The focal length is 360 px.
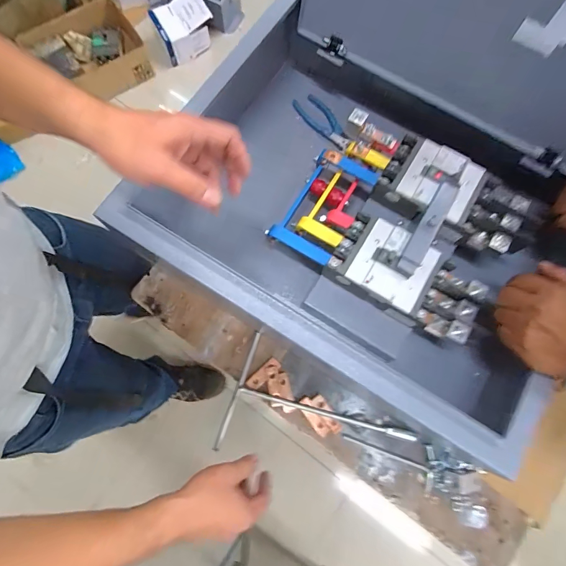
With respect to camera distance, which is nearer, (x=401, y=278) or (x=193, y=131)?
(x=193, y=131)

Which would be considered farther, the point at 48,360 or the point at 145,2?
the point at 145,2

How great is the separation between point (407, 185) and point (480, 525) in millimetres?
509

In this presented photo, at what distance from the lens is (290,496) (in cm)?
116.2

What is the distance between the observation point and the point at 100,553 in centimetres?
31.9

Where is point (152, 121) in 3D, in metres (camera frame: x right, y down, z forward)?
(-0.110, -0.136, 0.306)

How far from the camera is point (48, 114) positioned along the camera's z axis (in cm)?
29.5

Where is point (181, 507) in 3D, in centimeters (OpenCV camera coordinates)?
(-10.0, 22.3, 36.3)

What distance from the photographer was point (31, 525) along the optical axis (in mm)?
327

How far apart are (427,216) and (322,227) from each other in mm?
152

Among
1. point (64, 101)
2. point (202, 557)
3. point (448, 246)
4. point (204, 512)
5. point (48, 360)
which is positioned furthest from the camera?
point (202, 557)

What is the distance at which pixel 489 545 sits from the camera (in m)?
0.525

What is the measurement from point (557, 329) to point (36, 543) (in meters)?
0.554

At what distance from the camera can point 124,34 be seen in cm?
143.9

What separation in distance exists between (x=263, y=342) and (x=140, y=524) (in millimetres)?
301

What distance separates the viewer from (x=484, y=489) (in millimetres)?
538

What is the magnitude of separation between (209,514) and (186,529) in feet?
0.081

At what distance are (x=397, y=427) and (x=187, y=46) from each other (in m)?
1.532

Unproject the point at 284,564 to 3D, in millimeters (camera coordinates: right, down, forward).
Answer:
(4, 788, 1021)

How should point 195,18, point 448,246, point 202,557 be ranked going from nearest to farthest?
point 448,246, point 202,557, point 195,18

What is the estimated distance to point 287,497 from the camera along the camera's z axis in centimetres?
115.4

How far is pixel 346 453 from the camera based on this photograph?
1.804 ft

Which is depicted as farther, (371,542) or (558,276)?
(371,542)
